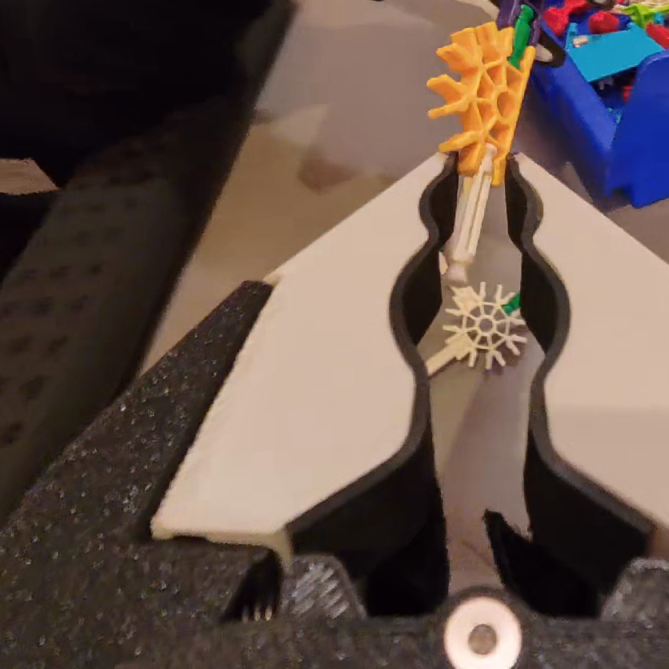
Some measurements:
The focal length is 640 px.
[request] Report the point-to-point distance between the point at column 317, row 654 and the yellow connector @ column 480, row 90.
A. 4.5 inches B. 2.8 inches
[reply] A. 4.5 inches
[request] Looking at this photo, what's the depth of the point at column 585, row 517?
A. 2.8 inches B. 4.7 inches
[reply] A. 2.8 inches
[request] When you look at this photo, can you tell me which of the two, the point at column 520, row 366 or the yellow connector @ column 480, row 90, is positioned farther away from the camera that took it?
A. the yellow connector @ column 480, row 90 B. the point at column 520, row 366
[reply] B. the point at column 520, row 366
[request] how far away is the point at column 43, row 580 from the camera in this shot
A. 0.6 inches B. 1.3 inches C. 2.8 inches D. 6.0 inches
[reply] C. 2.8 inches
[request] What's the camera's distance to the white rod @ column 467, row 223?
A. 20.2 inches B. 10.1 inches C. 5.1 inches
[reply] C. 5.1 inches
[request] the point at column 442, row 42 further from lens than the point at column 317, row 654
A. No B. Yes
[reply] B. Yes
[request] Along the viewing direction, how far away is the point at column 18, row 374?
A. 7.4 inches B. 13.7 inches
[reply] B. 13.7 inches
